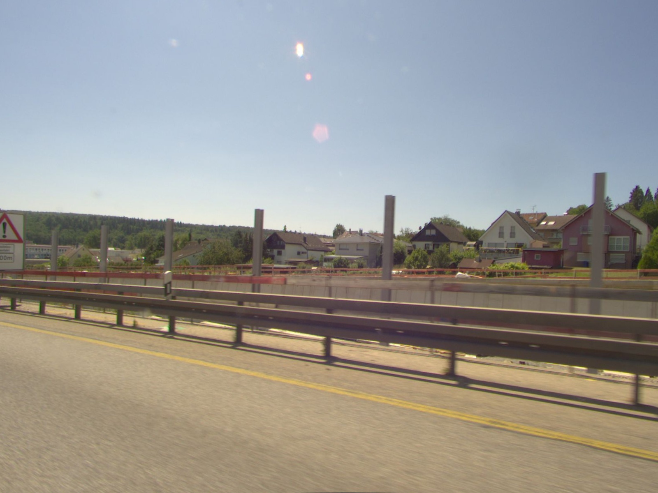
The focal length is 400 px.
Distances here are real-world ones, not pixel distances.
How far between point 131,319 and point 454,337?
25.3 meters

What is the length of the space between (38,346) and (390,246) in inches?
315

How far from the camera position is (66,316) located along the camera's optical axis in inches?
428

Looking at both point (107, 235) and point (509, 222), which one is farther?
point (509, 222)

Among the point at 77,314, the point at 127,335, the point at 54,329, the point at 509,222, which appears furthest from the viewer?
the point at 509,222

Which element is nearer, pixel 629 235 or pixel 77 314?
pixel 77 314

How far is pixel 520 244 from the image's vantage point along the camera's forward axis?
243 feet

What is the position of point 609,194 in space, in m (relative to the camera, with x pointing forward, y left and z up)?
(8.25, -5.90, 1.06)

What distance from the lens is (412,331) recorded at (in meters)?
32.5

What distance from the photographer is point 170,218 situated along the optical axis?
55.2ft

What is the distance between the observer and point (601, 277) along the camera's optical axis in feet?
27.1

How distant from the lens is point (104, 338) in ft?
25.8

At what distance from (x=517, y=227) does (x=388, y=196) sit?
7177 centimetres

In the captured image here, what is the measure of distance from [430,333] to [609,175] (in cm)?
2483

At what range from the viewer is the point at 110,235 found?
19.9m

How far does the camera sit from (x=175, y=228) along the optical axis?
55.9 feet

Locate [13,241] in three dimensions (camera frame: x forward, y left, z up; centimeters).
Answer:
(1475, 1109, 15)

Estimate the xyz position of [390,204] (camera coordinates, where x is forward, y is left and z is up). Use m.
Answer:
(11.17, -1.74, 1.12)

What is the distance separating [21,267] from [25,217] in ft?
5.68

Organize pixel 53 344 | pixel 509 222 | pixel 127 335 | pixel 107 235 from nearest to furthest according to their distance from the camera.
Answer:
pixel 53 344 < pixel 127 335 < pixel 107 235 < pixel 509 222

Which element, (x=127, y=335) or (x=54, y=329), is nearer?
(x=127, y=335)

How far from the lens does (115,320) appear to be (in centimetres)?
1028

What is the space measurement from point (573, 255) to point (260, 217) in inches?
2716
